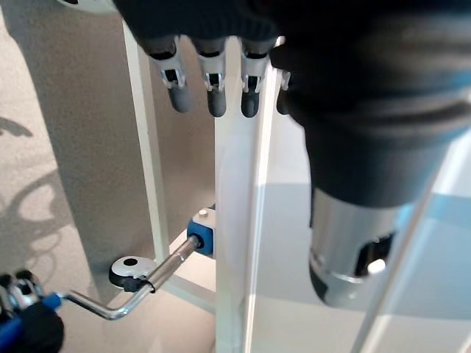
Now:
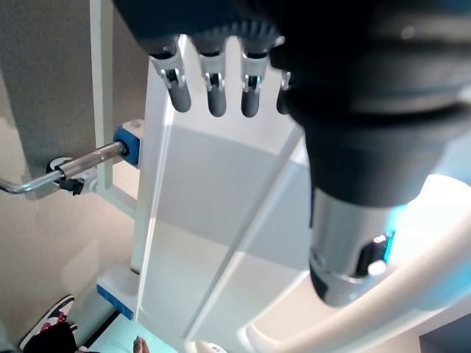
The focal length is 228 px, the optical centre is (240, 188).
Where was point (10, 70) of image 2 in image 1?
[72, 191]
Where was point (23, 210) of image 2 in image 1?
[90, 323]
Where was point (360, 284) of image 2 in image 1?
on the gripper
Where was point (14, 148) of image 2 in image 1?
[79, 261]
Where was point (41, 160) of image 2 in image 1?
[103, 266]
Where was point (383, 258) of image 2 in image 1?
on the gripper
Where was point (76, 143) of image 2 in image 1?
[132, 241]
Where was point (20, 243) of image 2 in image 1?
out of view
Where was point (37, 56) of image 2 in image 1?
[93, 172]
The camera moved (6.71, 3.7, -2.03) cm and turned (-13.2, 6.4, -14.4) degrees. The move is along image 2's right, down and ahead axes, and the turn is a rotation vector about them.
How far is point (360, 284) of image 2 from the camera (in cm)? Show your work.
Same point in image 1: it moves with the camera, so can't triangulate
Depth by eye ≈ 8.1 cm
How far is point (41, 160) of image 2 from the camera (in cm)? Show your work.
Same point in image 1: (103, 266)
Lens distortion: small
Corrected for the turn = (103, 266) rotated by (13.2, -6.4, 14.4) degrees = (62, 174)
Shift in x = 62 − 41 = 21 px
Pixels from centre = 62 − 240 = -178 px
Depth = (focal length × move right − pixels from centre × move ahead) ÷ shift = (228 × 6.71 − (-178) × (-2.03)) ÷ 21 = (1529.88 − 361.34) ÷ 21 = 1168.54 ÷ 21 = 55.6 cm
